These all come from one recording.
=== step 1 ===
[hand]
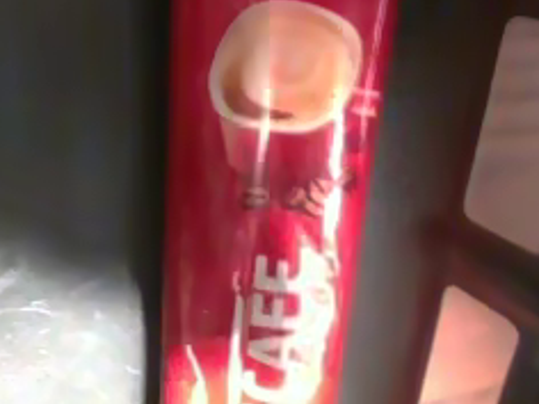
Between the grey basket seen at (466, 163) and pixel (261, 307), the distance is 34mm.
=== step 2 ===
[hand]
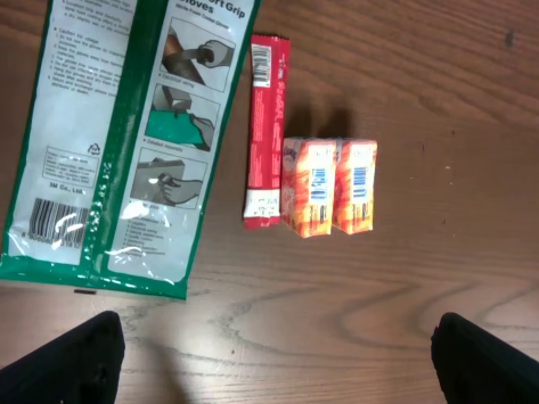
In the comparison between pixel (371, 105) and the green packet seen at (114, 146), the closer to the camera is the green packet seen at (114, 146).
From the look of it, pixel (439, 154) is 368mm from the camera.
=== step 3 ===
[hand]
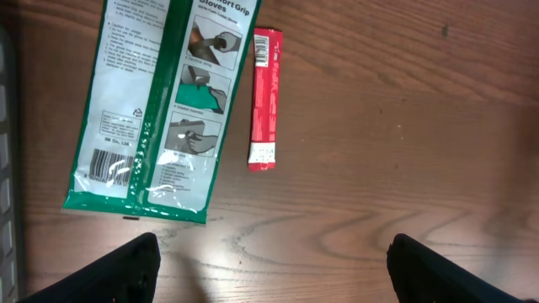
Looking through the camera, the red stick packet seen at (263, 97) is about 302mm away.
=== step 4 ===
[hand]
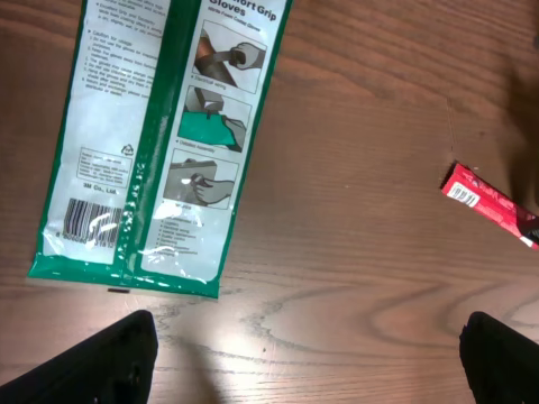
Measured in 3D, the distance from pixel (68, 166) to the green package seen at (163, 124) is 72mm.
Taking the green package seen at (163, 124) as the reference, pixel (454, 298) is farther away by 110mm.
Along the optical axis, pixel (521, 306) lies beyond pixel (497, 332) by 334mm.
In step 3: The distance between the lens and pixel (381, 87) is 355mm.
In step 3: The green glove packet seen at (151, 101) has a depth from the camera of 263mm.
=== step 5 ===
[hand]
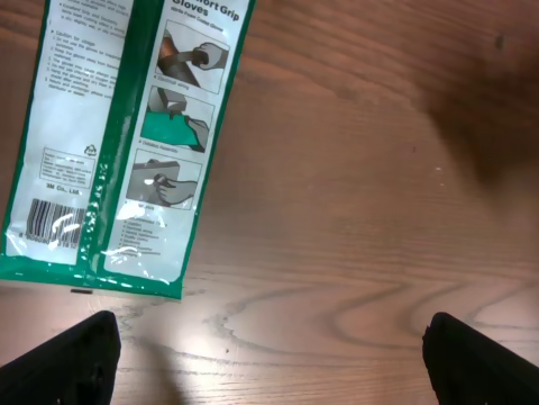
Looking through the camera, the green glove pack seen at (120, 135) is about 265mm away.
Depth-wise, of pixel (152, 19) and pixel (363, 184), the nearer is pixel (152, 19).
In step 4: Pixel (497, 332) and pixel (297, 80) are 263mm apart.
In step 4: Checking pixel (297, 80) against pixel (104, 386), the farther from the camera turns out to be pixel (297, 80).
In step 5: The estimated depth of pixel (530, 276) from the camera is 451mm.
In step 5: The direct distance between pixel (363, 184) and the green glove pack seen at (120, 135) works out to 220mm.
